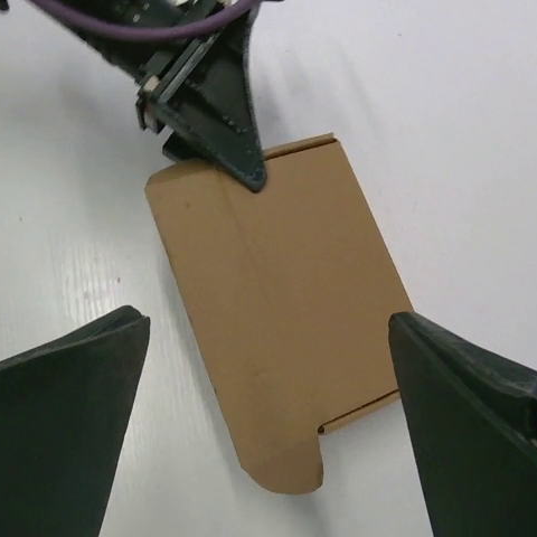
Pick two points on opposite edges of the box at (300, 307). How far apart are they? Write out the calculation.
Physical size ≈ 14.3 cm
Opposite edges: (198, 343), (397, 274)
Size in pixels = √((397 - 198)² + (343 - 274)²) = 211 px
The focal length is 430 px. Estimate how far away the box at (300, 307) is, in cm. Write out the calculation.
Depth = focal length · physical size / size in pixels = 430 · 14.3 / 211 = 29.1 cm
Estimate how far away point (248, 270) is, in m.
0.280
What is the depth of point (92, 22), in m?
0.253
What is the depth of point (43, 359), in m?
0.091
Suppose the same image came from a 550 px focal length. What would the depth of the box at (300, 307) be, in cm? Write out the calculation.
Depth = focal length · physical size / size in pixels = 550 · 14.3 / 211 = 37.3 cm
